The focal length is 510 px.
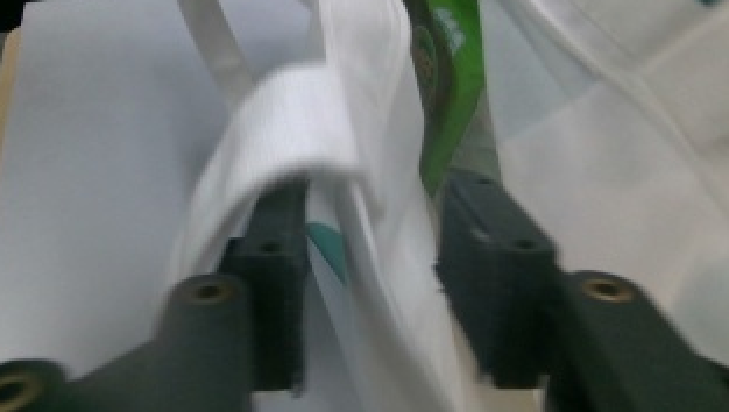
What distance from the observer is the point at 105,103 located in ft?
1.14

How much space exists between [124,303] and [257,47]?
225mm

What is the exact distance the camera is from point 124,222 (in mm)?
290

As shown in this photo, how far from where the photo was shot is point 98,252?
277 mm

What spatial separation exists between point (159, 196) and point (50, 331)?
3.71 inches

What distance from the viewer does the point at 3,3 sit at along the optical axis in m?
1.18

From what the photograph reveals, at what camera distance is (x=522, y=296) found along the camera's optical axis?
74 mm

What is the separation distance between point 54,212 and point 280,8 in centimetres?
24.9

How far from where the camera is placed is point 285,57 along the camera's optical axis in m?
0.39

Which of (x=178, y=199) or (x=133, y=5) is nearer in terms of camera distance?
(x=178, y=199)

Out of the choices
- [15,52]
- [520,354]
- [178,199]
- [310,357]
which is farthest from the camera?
[15,52]

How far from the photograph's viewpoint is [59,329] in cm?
25.0

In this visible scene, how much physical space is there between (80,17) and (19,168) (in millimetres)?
169

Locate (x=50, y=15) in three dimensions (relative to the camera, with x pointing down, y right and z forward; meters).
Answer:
(-0.163, -0.268, 0.404)

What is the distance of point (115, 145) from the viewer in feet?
1.06

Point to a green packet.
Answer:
(443, 50)

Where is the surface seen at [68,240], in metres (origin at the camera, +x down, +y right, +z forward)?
(0.020, -0.170, 0.280)

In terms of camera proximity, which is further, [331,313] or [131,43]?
[131,43]
